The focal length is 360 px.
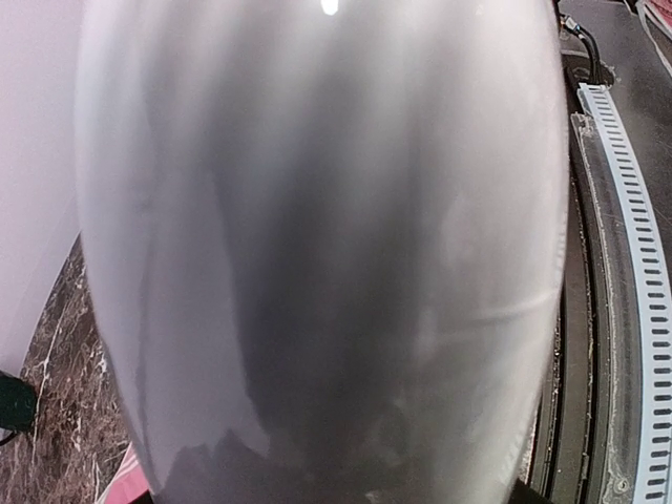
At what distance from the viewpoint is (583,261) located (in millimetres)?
258

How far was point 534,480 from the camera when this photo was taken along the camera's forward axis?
191 mm

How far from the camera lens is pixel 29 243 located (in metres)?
0.49

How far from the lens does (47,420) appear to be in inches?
14.26

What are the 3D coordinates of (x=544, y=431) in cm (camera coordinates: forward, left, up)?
(20.8, -15.8, -12.9)

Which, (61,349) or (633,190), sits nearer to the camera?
(633,190)

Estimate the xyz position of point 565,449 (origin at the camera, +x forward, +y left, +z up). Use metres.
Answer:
(0.194, -0.172, -0.142)

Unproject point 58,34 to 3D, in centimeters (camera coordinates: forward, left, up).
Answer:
(47.0, 52.1, 42.5)

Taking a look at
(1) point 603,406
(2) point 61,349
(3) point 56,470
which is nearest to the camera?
(1) point 603,406

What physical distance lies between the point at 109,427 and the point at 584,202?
554mm

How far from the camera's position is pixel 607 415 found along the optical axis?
0.19 meters

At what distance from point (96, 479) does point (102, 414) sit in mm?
81

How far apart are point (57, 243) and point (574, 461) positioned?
30.71 inches

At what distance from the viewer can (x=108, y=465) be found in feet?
0.99

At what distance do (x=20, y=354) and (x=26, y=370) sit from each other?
55 millimetres

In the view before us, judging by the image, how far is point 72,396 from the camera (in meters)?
0.37

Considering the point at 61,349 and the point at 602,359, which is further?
the point at 61,349

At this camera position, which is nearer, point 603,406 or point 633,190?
point 603,406

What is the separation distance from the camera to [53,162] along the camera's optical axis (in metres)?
0.52

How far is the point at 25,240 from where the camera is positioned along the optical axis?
478 mm

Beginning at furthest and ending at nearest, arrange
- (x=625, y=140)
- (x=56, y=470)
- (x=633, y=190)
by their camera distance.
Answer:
1. (x=56, y=470)
2. (x=625, y=140)
3. (x=633, y=190)

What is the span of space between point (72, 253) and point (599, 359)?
734 mm

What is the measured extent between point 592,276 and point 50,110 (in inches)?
32.64
